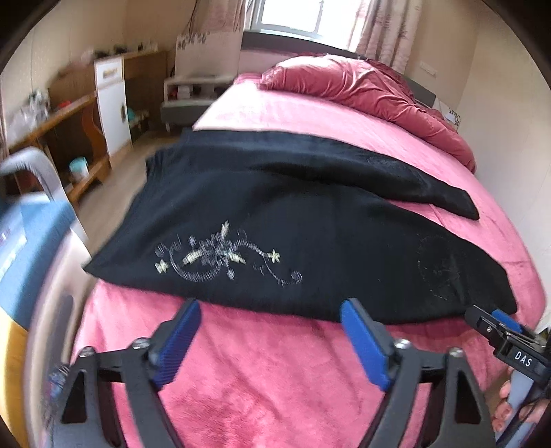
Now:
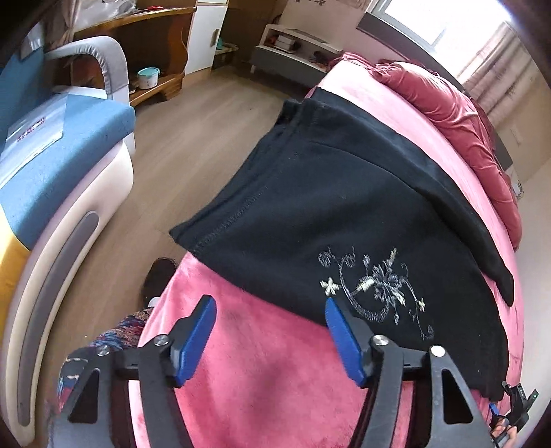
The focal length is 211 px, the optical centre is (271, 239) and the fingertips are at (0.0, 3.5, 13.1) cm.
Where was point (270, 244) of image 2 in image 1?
[127, 255]
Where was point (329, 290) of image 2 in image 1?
[162, 269]
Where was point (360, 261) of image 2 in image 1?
[186, 242]
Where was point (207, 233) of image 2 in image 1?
[99, 261]
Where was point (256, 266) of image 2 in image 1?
[121, 269]
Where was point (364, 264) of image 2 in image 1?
[189, 243]
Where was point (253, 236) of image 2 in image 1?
[120, 254]
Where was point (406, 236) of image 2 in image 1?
[243, 207]
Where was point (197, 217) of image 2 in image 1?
[94, 255]
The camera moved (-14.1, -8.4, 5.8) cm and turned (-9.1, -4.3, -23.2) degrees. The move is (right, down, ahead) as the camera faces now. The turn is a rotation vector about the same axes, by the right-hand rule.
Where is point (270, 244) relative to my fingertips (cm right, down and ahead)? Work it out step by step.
Match in image 1: (127, 255)
Lens distortion: too large to triangulate
Depth by eye ≈ 15.7 cm
Right of the camera = (x − centre x) × depth ÷ focal length = (270 − 271) × 15.7 ÷ 211 = -0.1 cm
Down from the camera = (y − centre y) × depth ÷ focal length = (244 − 239) × 15.7 ÷ 211 = 0.4 cm
From the fingertips = (right, down, depth) − fingertips = (-0.1, 0.4, 15.7) − (0.0, 3.5, 13.1) = (-0.1, -3.1, 2.6) cm
Would the fingertips close on that exact spot? no
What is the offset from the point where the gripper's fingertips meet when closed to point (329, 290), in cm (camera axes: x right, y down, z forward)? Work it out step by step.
Match in image 1: (162, 269)
Lens distortion: too large to triangulate
Depth by eye ≈ 15.2 cm
Right of the camera ≈ 4.4 cm
Down from the camera ≈ 3.8 cm
From the fingertips = (right, down, depth) − fingertips = (4.4, 3.8, 15.2) − (0.0, 3.5, 13.1) = (4.4, 0.3, 2.1) cm
Would the fingertips close on that exact spot? no
